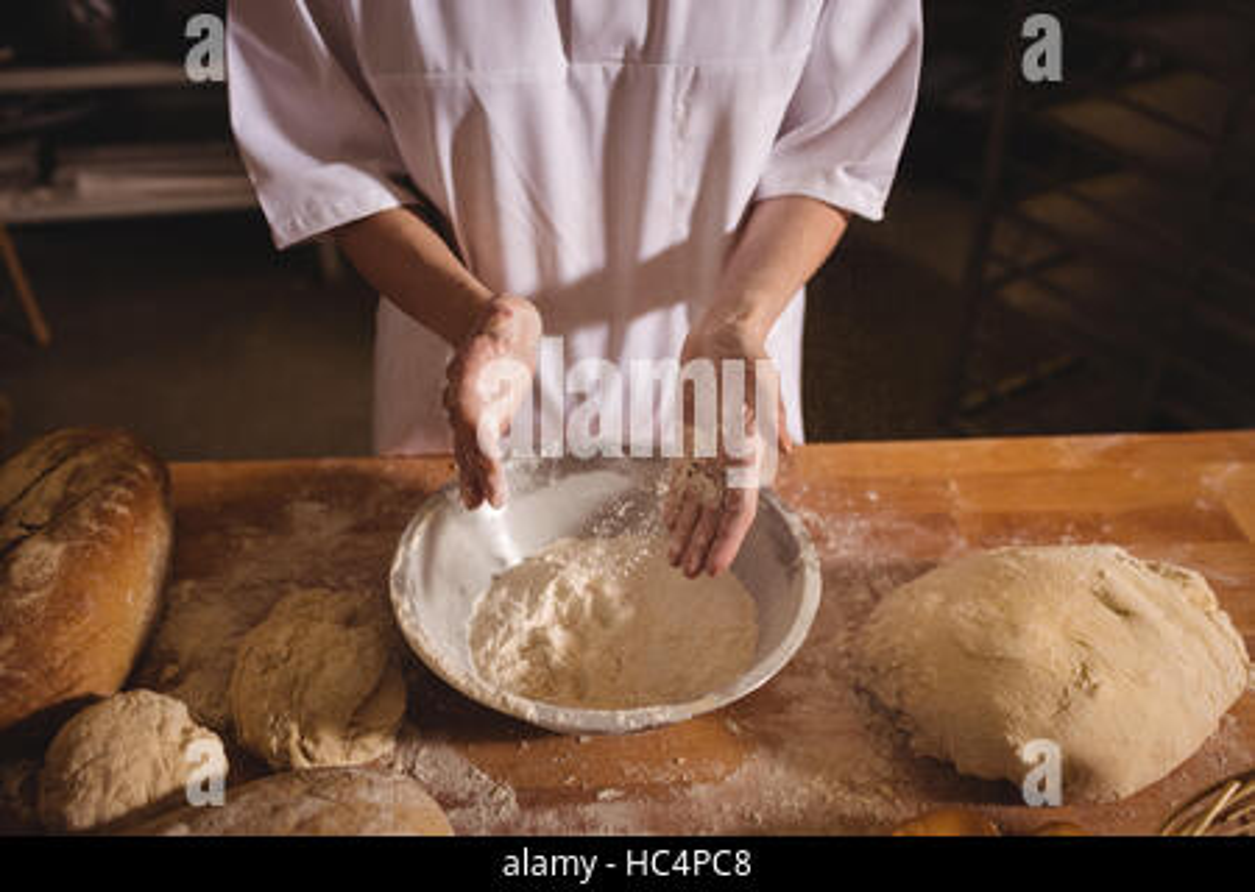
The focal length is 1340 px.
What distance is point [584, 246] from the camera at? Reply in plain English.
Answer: It's roughly 100.1cm from the lens.
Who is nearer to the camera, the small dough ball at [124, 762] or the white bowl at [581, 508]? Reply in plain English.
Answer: Closer: the small dough ball
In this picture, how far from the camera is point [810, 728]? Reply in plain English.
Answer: Estimated at 88.3cm.
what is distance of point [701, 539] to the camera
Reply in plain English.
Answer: Its depth is about 88.0cm.
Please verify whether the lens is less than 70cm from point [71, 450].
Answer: no
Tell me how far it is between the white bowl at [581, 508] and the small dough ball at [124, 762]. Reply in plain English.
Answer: I'd say 35.9cm.
